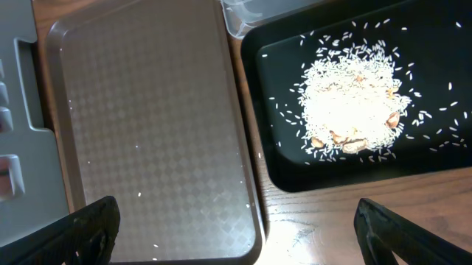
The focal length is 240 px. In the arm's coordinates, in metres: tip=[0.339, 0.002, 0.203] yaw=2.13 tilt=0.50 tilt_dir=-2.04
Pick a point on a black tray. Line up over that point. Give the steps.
Black tray: at (435, 43)
Spot straight below the gripper: (280, 158)
Offset right in the picture: about 0.160 m
Offset up in the picture: about 0.128 m
Picture right, in the arm's axes = (cos(yaw), sin(yaw)) = (cos(2.13), sin(2.13)) = (-0.531, 0.848)
Picture up, in the arm's axes = (-sin(yaw), cos(yaw)) = (-0.848, -0.531)
Move = offset right * picture right + offset up * picture up = 0.160 * (-0.531, 0.848) + 0.128 * (-0.848, -0.531) = (-0.194, 0.068) m
Goal = tip + move = (0.339, 0.002) + (-0.194, 0.068) = (0.145, 0.070) m
Distance to move = sqrt((-0.194)^2 + 0.068^2) = 0.206 m
Lined up already (within 0.02 m)? 0.206 >= 0.02, so no
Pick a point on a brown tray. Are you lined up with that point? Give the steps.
Brown tray: at (155, 152)
Spot straight below the gripper: (280, 158)
Offset right in the picture: about -0.179 m
Offset up in the picture: about 0.002 m
Picture right, in the arm's axes = (cos(yaw), sin(yaw)) = (cos(2.13), sin(2.13)) = (-0.531, 0.848)
Picture up, in the arm's axes = (-sin(yaw), cos(yaw)) = (-0.848, -0.531)
Move = offset right * picture right + offset up * picture up = -0.179 * (-0.531, 0.848) + 0.002 * (-0.848, -0.531) = (0.093, -0.153) m
Goal = tip + move = (0.339, 0.002) + (0.093, -0.153) = (0.432, -0.151) m
Distance to move = sqrt(0.093^2 + (-0.153)^2) = 0.179 m
Lined up (within 0.02 m)? 0.179 >= 0.02, so no
